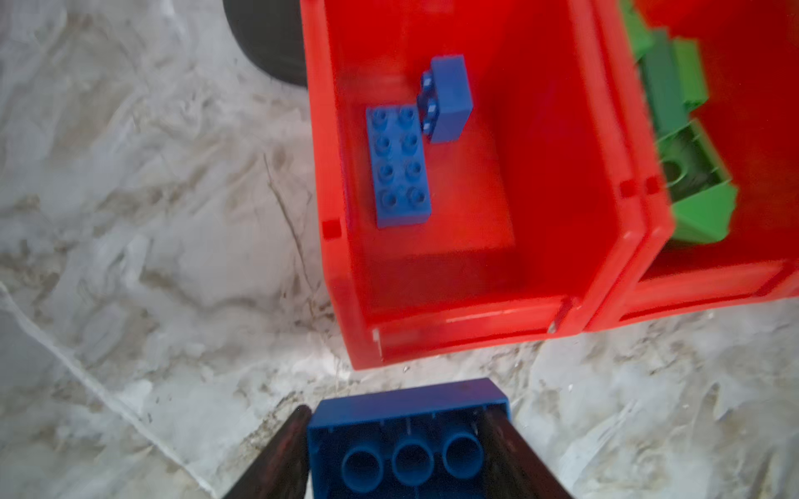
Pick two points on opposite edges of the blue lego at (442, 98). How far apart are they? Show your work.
Real span ≈ 3.4 cm
Edges: (417, 103), (470, 94)
Span in pixels = √((470 - 417)² + (103 - 94)²) = 54 px
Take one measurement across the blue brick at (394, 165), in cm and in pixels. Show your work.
Real span ≈ 3.1 cm
Edges: (371, 168), (424, 162)
Span in pixels = √((424 - 371)² + (168 - 162)²) = 53 px
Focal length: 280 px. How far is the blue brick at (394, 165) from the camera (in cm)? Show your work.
Distance = focal length · real span / span in pixels = 280 · 3.1 / 53 = 16.4 cm
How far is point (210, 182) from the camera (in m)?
0.177
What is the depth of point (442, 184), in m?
0.185
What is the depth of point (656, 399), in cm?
17.7
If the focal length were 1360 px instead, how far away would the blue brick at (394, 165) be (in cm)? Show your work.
Distance = focal length · real span / span in pixels = 1360 · 3.1 / 53 = 79.5 cm
